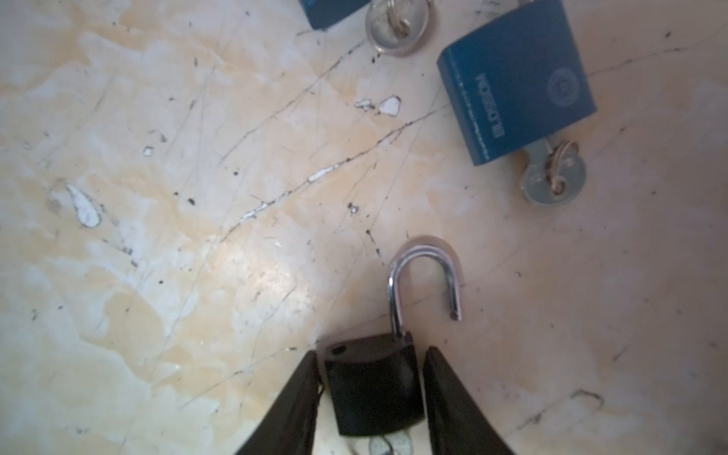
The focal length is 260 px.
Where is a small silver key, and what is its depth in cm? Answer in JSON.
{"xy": [398, 19], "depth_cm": 7.6}
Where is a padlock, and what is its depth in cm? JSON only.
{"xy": [512, 70], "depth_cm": 7.2}
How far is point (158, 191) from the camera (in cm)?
9.3
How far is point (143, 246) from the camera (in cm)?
9.6
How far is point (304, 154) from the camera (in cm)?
9.1
